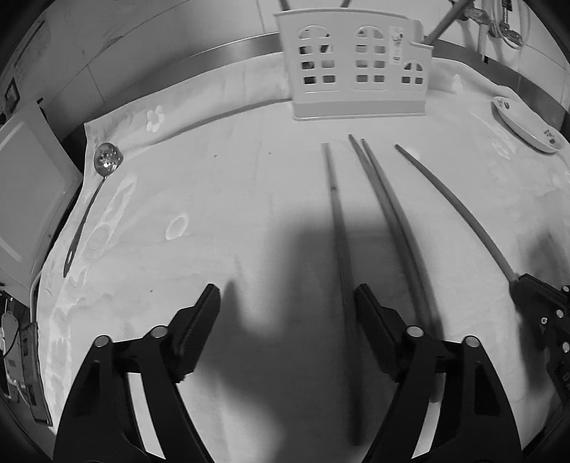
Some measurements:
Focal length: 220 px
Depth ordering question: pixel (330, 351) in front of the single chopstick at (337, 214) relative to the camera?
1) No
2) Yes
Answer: 2
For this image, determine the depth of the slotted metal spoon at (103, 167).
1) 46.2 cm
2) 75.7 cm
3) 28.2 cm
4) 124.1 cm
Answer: 3
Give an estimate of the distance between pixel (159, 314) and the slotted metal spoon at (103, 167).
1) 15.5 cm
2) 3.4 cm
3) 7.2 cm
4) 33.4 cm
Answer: 4
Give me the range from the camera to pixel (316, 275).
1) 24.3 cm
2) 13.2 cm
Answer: 2
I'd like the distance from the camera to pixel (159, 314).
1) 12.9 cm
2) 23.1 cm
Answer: 1
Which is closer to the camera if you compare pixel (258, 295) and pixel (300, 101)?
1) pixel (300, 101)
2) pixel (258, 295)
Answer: 2
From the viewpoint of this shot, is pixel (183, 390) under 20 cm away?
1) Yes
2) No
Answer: 1
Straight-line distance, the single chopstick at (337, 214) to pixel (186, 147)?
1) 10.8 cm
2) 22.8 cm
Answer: 2
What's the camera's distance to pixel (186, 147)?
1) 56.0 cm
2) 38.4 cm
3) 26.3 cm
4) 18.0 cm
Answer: 3
